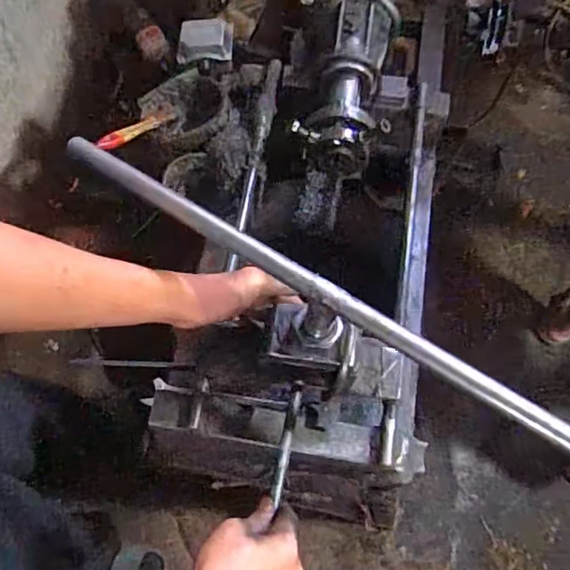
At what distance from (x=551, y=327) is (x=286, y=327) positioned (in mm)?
1173

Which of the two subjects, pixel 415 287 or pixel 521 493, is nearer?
pixel 415 287

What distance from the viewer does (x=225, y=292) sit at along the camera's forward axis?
48.5 centimetres

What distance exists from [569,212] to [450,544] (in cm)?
96.0

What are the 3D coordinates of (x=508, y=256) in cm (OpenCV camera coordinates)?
(60.3, -7.5, 152.9)

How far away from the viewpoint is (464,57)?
1726 mm

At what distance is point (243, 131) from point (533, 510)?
1083 mm

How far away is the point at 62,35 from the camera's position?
1453 millimetres

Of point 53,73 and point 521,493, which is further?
point 53,73

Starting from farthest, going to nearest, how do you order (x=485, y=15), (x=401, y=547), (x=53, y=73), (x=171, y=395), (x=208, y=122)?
(x=485, y=15) → (x=53, y=73) → (x=401, y=547) → (x=208, y=122) → (x=171, y=395)

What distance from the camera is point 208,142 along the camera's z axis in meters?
0.76

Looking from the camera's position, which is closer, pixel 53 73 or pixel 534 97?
pixel 53 73

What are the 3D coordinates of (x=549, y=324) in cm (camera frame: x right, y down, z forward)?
(67.7, 10.4, 144.8)

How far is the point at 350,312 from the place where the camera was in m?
0.41

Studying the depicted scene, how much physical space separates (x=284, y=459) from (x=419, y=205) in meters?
0.46

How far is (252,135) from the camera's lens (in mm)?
745

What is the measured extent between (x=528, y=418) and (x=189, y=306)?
27.6 centimetres

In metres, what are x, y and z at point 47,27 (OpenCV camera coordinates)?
(-0.597, -0.642, 1.379)

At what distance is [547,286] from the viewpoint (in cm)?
148.8

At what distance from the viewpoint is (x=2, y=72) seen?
49.21 inches

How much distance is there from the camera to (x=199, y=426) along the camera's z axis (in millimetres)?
575

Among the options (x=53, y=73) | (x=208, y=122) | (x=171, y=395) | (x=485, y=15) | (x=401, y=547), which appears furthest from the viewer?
(x=485, y=15)

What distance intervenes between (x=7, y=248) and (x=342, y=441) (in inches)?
15.10
